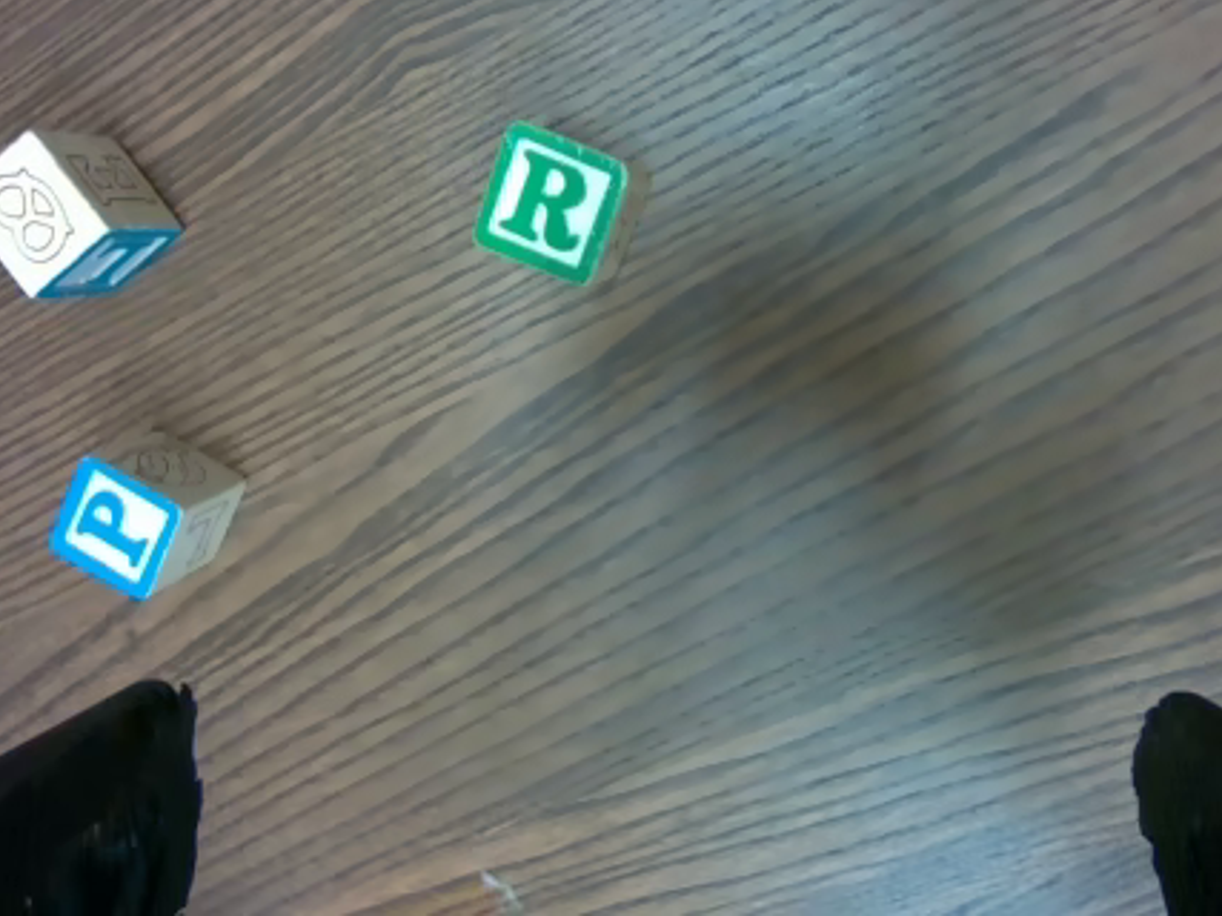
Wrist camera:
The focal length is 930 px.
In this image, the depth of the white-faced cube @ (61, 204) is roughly 22.1 cm.
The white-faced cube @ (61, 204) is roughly 4.0 cm across.
